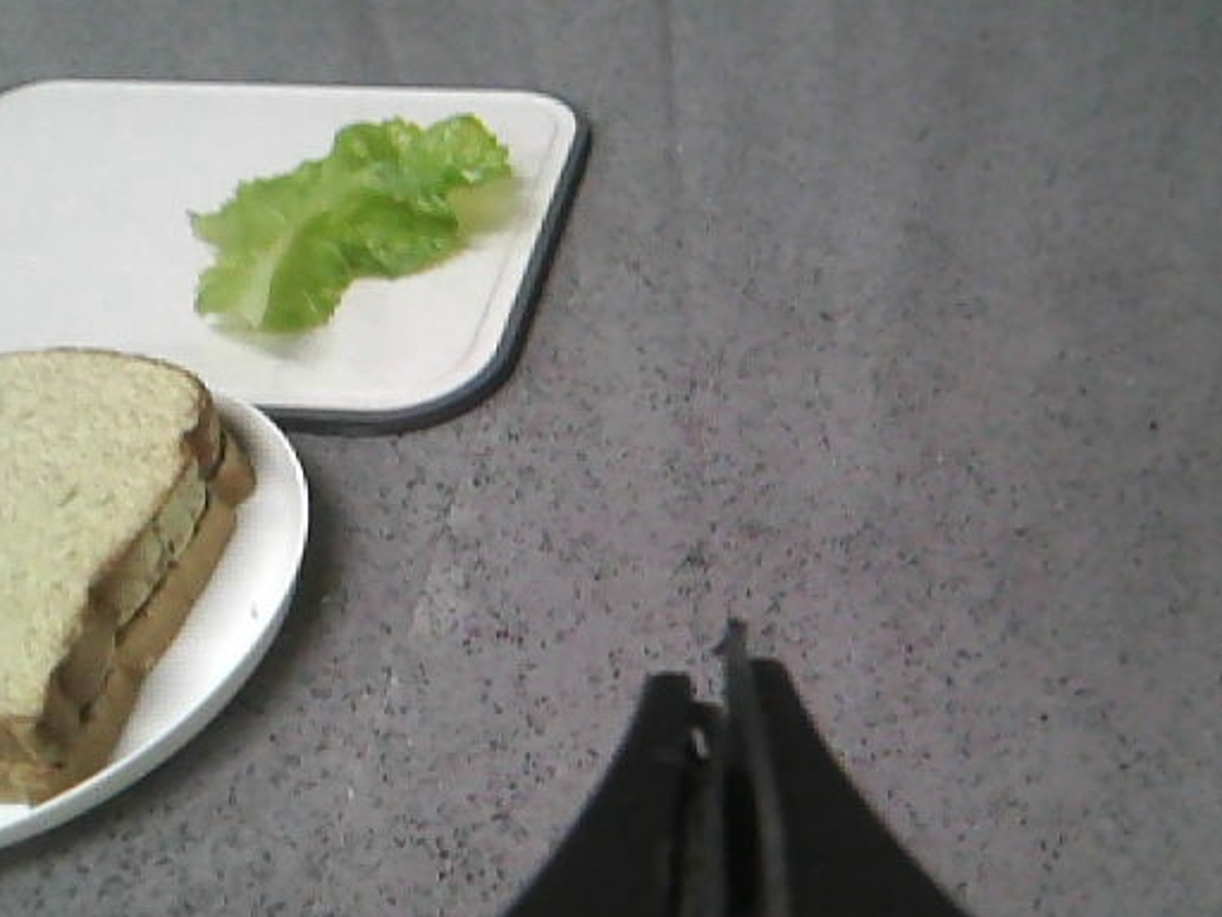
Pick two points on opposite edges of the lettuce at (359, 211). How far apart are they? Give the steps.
Real size ≈ 14.0 cm
Opposite edges: (195, 297), (498, 139)
Size in pixels = √((498 − 195)² + (297 − 139)²) = 342 px
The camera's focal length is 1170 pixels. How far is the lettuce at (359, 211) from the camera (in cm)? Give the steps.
Distance from the camera = focal length × real size / size in pixels = 1170 × 14.0 / 342 = 47.9 cm
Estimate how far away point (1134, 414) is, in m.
0.413
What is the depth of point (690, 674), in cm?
34.1
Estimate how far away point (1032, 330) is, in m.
0.449
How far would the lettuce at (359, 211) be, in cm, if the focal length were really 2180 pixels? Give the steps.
Distance from the camera = focal length × real size / size in pixels = 2180 × 14.0 / 342 = 89.2 cm
